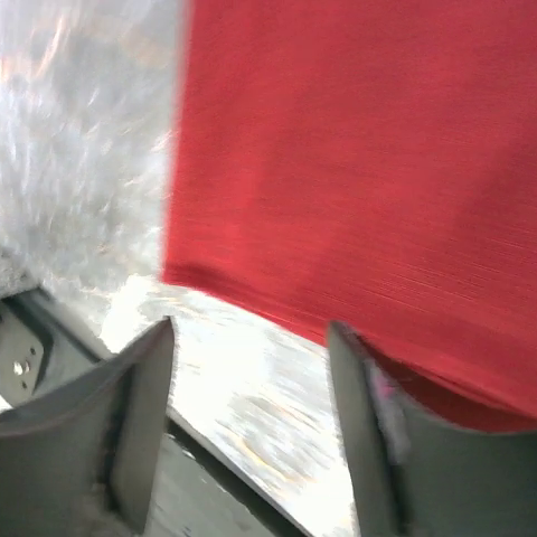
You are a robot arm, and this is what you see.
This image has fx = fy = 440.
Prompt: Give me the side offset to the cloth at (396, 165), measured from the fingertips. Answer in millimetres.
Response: right: 58

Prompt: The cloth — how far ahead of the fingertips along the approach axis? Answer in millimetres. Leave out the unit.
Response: 63

